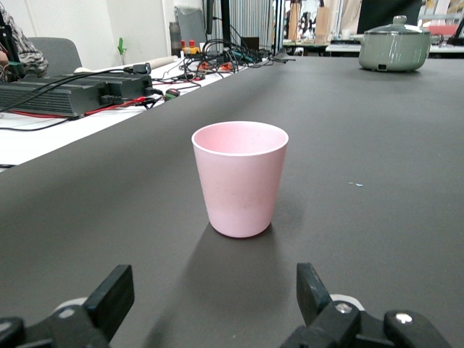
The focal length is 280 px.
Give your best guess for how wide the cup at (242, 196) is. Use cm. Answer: 6.4 centimetres
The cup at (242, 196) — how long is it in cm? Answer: 10.0 centimetres
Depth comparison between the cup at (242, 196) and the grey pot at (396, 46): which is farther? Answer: the grey pot
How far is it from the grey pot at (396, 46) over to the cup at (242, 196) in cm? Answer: 112.3 centimetres
